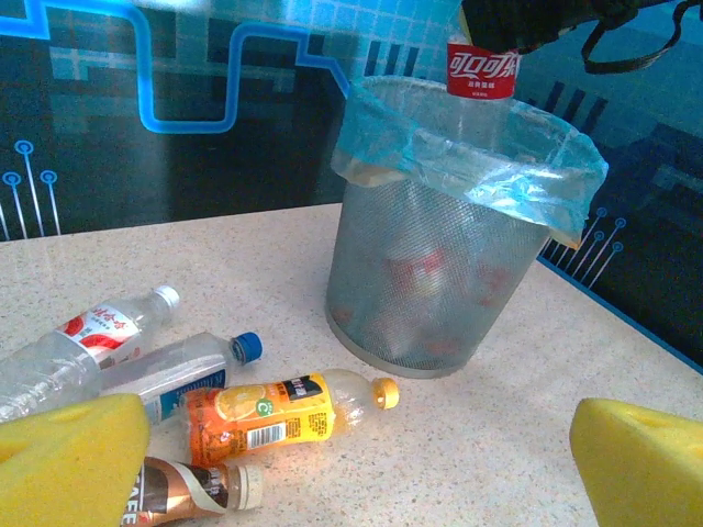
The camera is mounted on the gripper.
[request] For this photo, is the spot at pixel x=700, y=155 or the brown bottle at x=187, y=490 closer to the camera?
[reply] brown bottle at x=187, y=490
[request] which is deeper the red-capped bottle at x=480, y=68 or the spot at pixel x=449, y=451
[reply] spot at pixel x=449, y=451
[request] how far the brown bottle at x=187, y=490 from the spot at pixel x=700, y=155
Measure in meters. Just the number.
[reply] 0.800
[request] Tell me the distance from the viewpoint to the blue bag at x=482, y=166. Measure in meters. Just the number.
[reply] 0.329
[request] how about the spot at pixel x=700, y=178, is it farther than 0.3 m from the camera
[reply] yes
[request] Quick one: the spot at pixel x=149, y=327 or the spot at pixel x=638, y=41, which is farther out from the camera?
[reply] spot at pixel x=638, y=41
